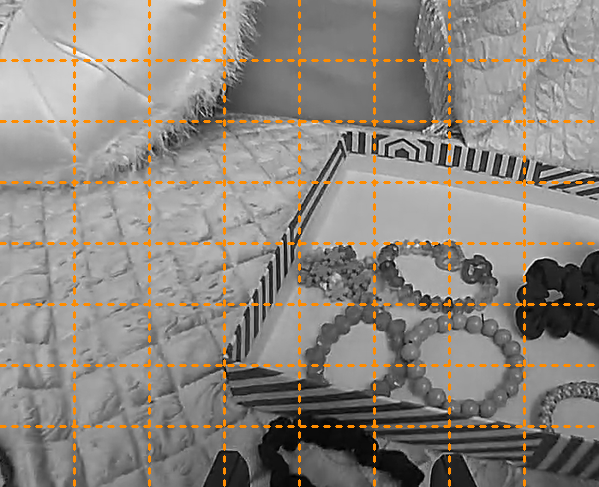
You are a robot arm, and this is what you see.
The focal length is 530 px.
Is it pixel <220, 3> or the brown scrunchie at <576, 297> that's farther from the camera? Pixel <220, 3>
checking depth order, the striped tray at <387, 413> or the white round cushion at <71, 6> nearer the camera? The striped tray
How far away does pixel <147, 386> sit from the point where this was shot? 27.1 centimetres
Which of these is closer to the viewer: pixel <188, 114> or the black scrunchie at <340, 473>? The black scrunchie at <340, 473>
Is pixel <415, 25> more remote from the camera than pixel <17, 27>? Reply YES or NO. YES
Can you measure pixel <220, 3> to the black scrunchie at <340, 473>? 36.5 centimetres
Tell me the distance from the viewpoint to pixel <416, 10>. 45.5 centimetres
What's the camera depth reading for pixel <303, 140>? 49.0 centimetres
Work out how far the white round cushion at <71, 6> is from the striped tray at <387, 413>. 39.3 centimetres
